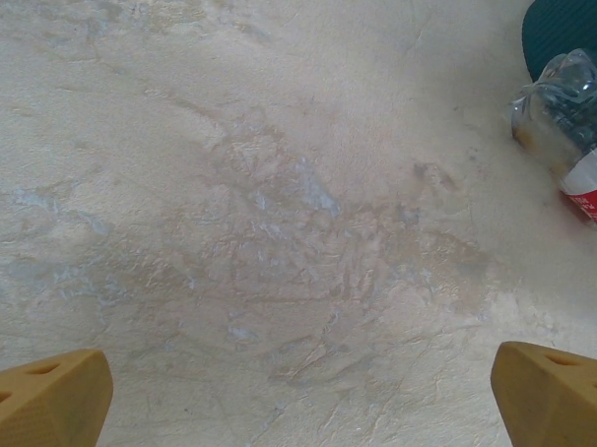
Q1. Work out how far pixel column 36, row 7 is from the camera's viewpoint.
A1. 178 mm

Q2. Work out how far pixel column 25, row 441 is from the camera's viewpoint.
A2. 68 mm

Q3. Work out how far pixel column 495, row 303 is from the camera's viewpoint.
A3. 208 mm

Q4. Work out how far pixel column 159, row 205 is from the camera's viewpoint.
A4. 167 mm

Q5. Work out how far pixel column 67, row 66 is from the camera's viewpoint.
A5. 174 mm

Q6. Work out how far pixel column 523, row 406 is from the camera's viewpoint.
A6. 81 mm

